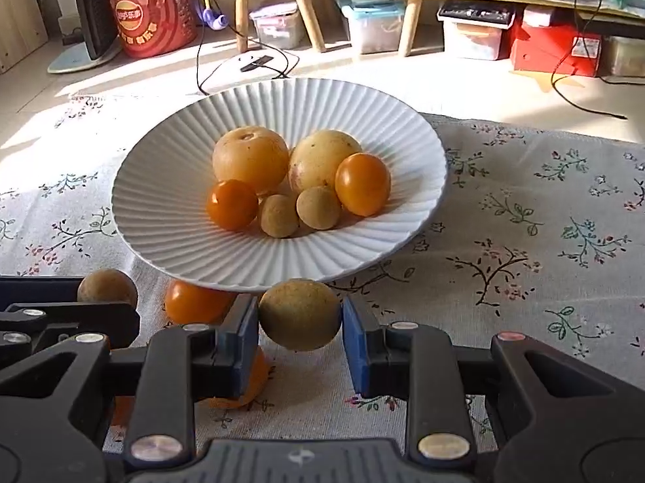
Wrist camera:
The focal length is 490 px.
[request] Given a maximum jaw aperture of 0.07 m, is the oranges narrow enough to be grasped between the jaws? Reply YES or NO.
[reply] YES
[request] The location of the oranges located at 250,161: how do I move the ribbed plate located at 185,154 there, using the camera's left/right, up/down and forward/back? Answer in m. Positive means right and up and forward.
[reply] [0.051, -0.008, -0.042]
